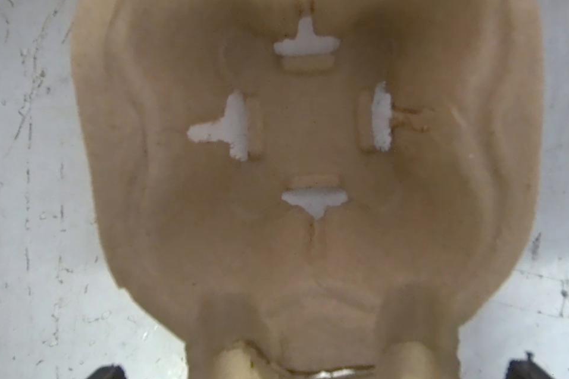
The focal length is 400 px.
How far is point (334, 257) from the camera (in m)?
0.11
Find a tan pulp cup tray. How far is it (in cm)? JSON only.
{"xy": [308, 60], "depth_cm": 13.1}
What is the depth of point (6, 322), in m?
0.15
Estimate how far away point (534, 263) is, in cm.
13.9
